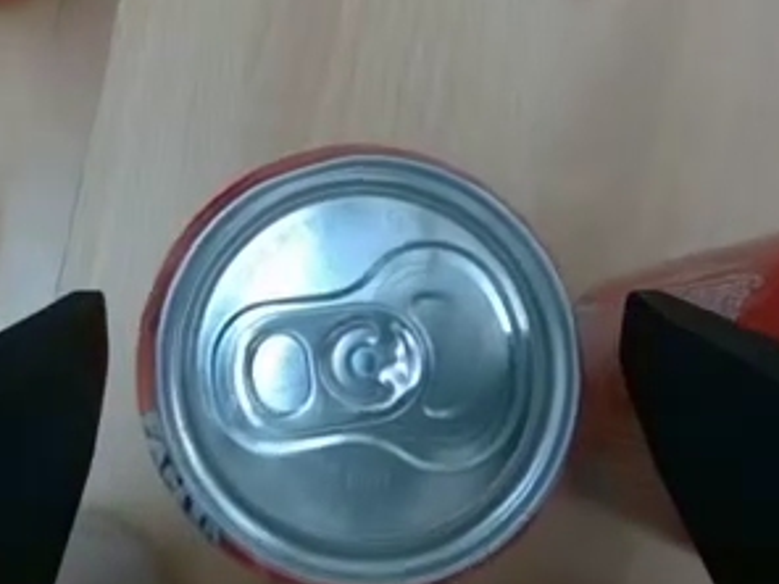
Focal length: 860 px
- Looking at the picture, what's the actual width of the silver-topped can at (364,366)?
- 0.053 metres
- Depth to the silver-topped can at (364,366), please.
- 0.104 metres
